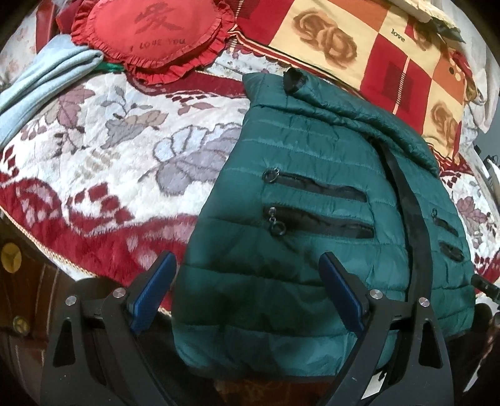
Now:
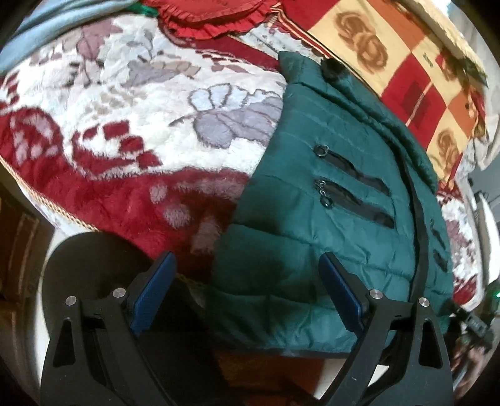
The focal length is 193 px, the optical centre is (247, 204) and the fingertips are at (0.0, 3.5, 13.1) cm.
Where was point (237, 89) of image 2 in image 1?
[198, 129]
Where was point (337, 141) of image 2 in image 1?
[294, 158]
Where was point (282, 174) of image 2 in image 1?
[224, 213]
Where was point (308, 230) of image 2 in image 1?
[256, 263]
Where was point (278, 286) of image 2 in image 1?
[232, 317]
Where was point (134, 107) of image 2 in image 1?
[110, 168]
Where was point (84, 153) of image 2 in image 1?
[77, 215]
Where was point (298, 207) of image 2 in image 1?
[243, 242]
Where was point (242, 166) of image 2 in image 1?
[194, 209]
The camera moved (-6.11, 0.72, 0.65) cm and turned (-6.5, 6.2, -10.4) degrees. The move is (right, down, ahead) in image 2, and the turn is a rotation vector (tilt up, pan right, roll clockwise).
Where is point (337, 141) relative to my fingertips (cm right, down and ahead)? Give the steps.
Same point in image 1: (294, 158)
Lens distortion: too large to triangulate
Depth: about 19.3 cm
Right of the camera: about 10.2 cm
Down from the camera: about -7.2 cm
From the fingertips = (right, down, depth) - fingertips = (10.2, -7.2, 19.3) - (0.0, 3.5, 13.1) = (10.2, -10.7, 6.2) cm
Would closing now pinch that exact spot? no
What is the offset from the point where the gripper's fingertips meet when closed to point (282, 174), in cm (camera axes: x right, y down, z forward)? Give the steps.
Same point in image 1: (224, 213)
Lens distortion: small
With the camera's turn undone = (224, 213) rotated by (6.5, -6.2, 10.4) degrees = (203, 185)
Shift in x = 203 - 282 = -79 px
Pixels from centre = 203 - 247 = -44 px
Depth = (focal length * move right - pixels from centre * move ahead) / shift = (193 * (-6.11) - (-44) * 0.65) / (-79) = (-1179.23 - (-28.6)) / (-79) = -1150.63 / (-79) = 14.6 cm
Right of the camera = (x - centre x) * depth / focal length = (282 - 247) * 14.6 / 193 = 2.6 cm
Down from the camera = (y - centre y) * depth / focal length = (174 - 204) * 14.6 / 193 = -2.3 cm
From the fingertips = (right, down, depth) - fingertips = (2.6, -2.3, 14.6) - (0.0, 3.5, 13.1) = (2.6, -5.8, 1.5) cm
Would closing now pinch that exact spot? no
